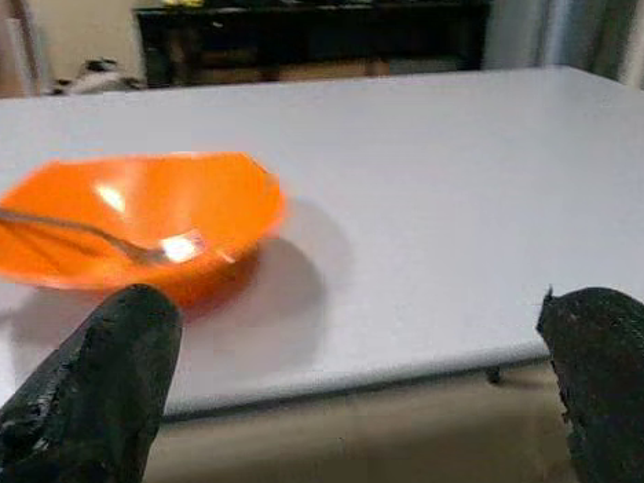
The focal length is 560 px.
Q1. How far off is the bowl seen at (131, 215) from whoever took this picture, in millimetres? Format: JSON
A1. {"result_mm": 391}

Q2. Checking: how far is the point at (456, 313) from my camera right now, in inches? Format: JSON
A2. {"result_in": 13.4}

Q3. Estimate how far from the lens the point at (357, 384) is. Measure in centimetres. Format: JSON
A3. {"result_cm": 29.3}

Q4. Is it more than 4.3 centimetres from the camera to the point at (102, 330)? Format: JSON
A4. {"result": true}

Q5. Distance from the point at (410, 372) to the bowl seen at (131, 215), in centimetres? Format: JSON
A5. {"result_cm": 22.1}

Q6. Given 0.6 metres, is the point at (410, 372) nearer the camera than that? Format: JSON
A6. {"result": true}

